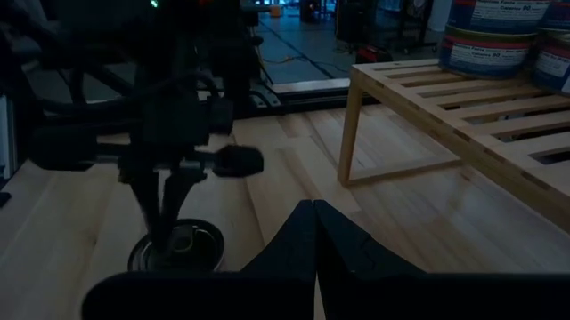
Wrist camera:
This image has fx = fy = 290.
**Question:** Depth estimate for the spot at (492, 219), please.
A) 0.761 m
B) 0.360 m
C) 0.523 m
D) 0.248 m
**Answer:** B

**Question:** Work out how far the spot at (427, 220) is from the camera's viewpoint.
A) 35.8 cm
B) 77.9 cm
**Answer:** A

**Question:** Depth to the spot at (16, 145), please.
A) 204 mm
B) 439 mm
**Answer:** B

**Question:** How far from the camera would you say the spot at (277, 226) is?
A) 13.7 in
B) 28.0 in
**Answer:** A

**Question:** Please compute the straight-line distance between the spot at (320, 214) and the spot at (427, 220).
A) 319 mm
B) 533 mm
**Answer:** A

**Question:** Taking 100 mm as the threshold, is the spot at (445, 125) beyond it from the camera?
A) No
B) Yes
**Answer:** B

